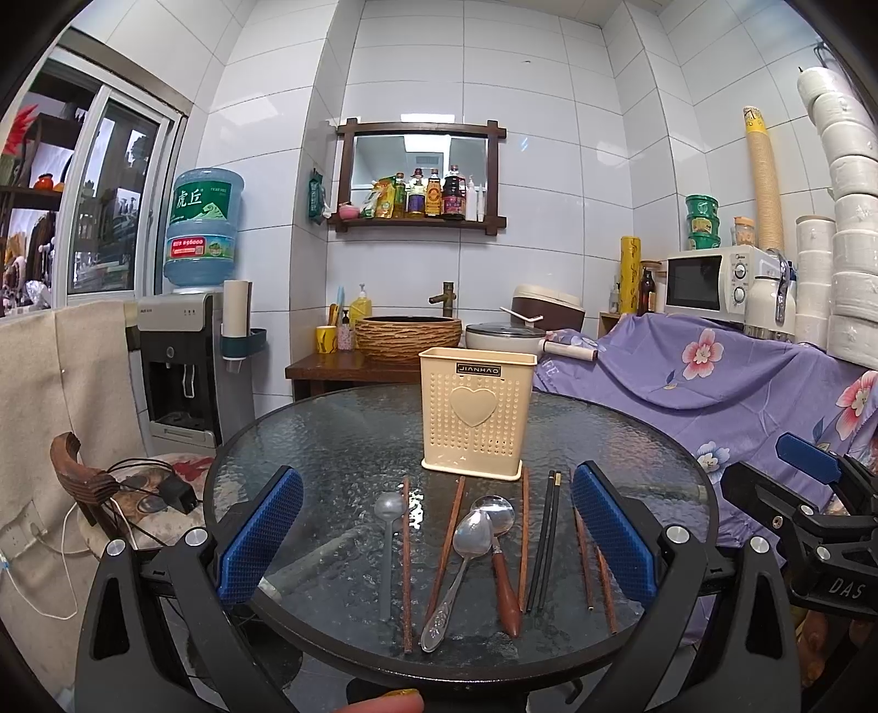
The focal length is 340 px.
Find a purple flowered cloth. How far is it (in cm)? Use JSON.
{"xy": [724, 392], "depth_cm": 64.1}
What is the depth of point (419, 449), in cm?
50.8
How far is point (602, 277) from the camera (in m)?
1.461
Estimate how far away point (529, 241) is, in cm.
142.5
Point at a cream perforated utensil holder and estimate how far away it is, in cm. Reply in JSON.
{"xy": [473, 392], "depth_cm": 40.2}
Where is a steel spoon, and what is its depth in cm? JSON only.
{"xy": [498, 508], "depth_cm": 31.9}
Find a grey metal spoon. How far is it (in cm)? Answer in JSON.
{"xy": [471, 541], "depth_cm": 28.3}
